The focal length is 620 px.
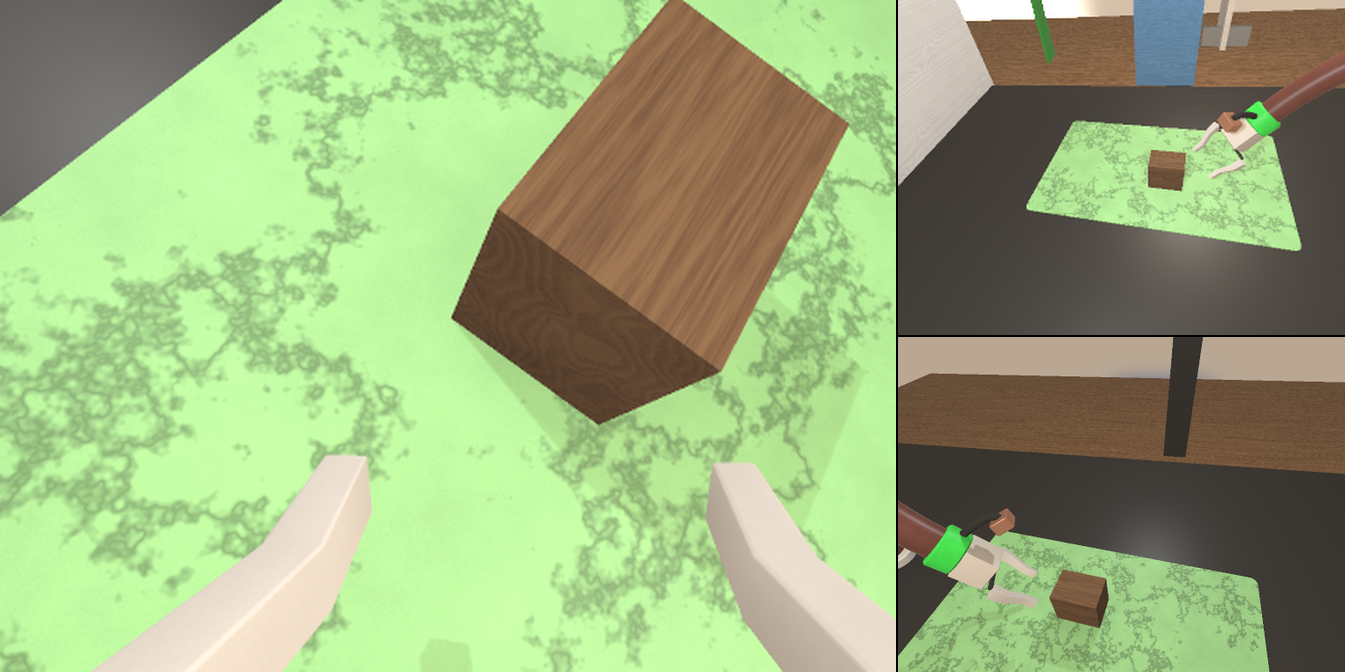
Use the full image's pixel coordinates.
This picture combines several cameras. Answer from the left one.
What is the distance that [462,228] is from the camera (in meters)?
0.23

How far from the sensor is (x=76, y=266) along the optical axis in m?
0.21

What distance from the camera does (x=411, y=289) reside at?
0.22 meters

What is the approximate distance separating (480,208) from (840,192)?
0.17 meters

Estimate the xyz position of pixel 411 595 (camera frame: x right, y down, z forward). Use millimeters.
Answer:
(-10, 77, 193)

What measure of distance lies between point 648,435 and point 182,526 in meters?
0.15

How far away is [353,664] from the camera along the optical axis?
18.6 cm

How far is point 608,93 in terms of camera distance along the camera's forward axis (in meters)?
0.15

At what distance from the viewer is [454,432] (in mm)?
208

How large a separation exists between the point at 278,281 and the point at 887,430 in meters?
0.24

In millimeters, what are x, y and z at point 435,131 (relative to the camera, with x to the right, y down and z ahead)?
(-4, -80, 240)

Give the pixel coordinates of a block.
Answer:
(651, 220)

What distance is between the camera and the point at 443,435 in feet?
0.68

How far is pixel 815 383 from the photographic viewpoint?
0.23 meters

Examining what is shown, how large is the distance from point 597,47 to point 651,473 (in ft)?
0.60
